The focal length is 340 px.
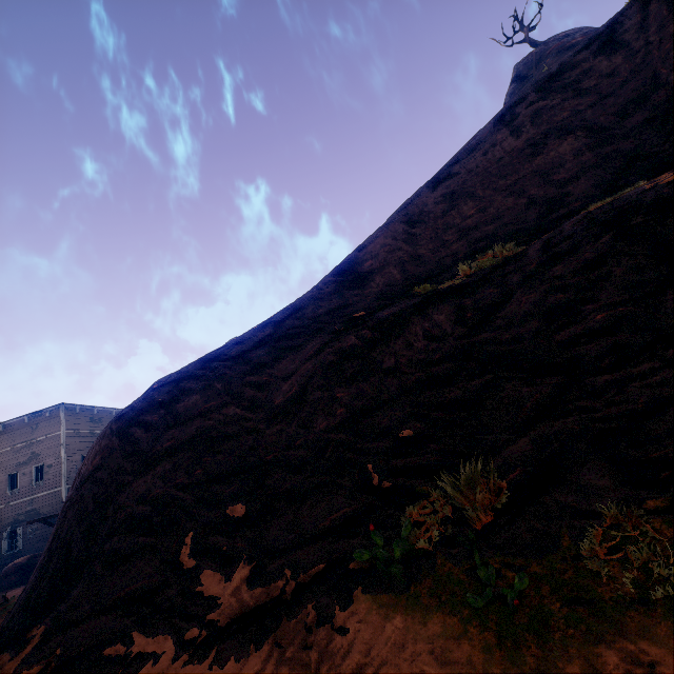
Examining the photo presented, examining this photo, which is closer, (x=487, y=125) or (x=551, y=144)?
(x=551, y=144)

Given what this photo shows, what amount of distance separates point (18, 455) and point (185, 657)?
104 feet

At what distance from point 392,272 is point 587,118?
281 inches

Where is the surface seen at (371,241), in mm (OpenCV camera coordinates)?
(1240, -3453, 12211)

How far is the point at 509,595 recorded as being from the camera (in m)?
2.60

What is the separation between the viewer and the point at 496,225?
33.1ft

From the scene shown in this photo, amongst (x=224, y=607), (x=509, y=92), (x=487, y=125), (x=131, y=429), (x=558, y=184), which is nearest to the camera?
(x=224, y=607)

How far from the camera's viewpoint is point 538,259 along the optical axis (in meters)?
6.69

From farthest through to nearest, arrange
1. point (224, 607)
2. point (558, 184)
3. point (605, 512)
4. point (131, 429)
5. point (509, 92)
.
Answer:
point (509, 92) → point (558, 184) → point (131, 429) → point (224, 607) → point (605, 512)

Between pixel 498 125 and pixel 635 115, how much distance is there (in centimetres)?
402

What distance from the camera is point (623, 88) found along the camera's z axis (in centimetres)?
960

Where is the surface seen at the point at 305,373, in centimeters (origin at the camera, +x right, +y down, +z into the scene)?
(-72, 84, 780)

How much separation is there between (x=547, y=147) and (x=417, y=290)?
20.8ft

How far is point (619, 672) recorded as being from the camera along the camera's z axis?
1.98 m

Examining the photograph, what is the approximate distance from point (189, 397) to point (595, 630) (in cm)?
882

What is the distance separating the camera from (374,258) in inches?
458

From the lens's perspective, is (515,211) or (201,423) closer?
(201,423)

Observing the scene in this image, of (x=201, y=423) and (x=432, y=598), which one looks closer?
(x=432, y=598)

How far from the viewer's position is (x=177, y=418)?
329 inches

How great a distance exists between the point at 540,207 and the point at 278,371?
8.51m

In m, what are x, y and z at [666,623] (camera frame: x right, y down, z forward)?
(2.08, 1.81, 2.13)

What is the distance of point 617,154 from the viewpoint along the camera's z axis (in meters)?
8.91

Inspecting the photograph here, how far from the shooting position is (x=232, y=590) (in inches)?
161
